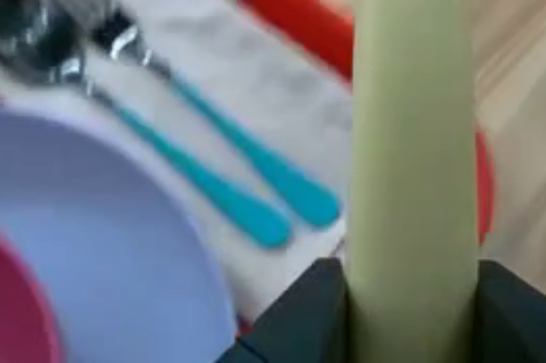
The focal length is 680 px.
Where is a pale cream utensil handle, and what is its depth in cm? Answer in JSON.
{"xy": [416, 181], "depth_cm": 9.0}
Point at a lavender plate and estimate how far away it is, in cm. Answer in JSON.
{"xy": [1, 162], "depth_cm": 31.9}
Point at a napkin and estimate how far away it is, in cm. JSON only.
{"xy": [231, 52], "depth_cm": 35.9}
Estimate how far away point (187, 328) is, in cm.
30.5
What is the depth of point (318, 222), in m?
0.331
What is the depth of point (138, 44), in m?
0.357
